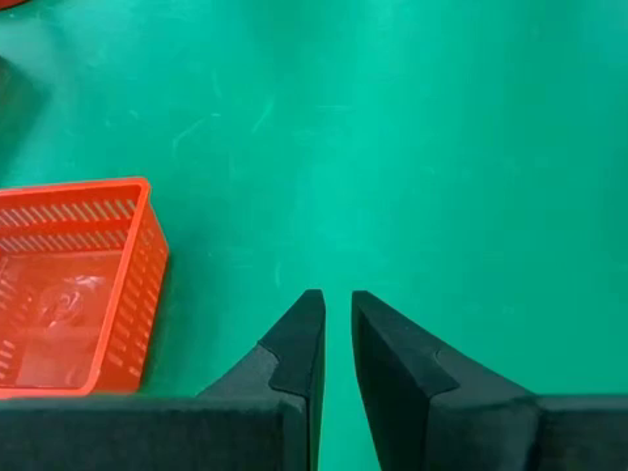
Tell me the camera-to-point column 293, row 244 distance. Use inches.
About 9.9 in

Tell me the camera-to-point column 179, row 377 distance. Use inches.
About 8.7 in

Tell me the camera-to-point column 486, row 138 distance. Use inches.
About 10.6 in

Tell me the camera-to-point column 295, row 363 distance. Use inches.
About 2.7 in

